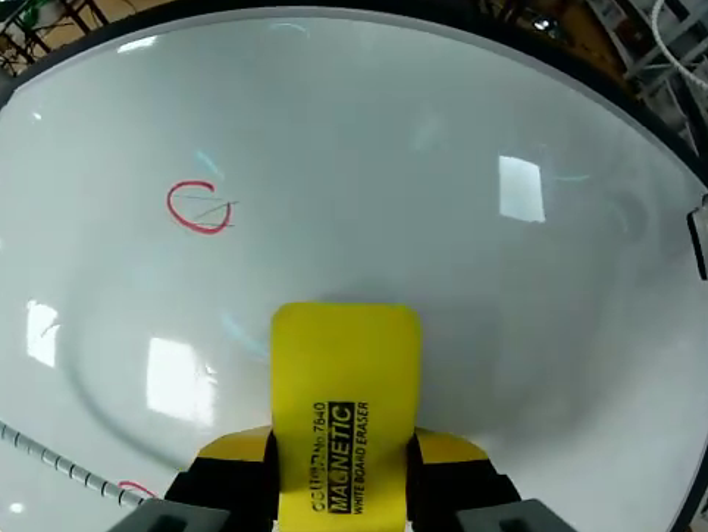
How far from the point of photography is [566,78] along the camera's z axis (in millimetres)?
156

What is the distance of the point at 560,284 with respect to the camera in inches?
5.10

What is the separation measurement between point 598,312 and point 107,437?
10.77 inches

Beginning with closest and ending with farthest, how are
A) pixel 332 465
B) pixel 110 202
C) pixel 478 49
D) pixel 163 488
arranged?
pixel 332 465 → pixel 163 488 → pixel 110 202 → pixel 478 49

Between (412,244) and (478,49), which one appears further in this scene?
(478,49)

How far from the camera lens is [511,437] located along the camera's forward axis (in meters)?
0.117

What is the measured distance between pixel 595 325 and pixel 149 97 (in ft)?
0.942

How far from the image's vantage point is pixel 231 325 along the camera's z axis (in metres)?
0.120

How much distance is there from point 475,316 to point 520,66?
0.170 meters

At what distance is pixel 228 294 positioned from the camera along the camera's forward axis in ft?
0.400

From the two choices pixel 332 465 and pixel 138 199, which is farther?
pixel 138 199

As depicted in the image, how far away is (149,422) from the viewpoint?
11.0cm

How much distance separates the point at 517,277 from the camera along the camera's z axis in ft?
0.423

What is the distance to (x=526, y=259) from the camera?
131 millimetres

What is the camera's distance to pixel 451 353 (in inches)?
4.81

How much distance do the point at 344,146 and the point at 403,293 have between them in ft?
0.233

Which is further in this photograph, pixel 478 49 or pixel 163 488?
pixel 478 49

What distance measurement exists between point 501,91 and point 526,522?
7.72 inches

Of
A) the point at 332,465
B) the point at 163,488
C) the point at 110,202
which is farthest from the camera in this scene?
the point at 110,202

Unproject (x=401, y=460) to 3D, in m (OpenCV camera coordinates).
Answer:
(0.016, 0.062, 0.085)

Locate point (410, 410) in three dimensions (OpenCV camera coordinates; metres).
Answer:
(0.018, 0.045, 0.088)

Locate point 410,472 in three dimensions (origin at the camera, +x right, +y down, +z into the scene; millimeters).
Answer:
(19, 64, 81)

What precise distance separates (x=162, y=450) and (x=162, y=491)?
0.027m
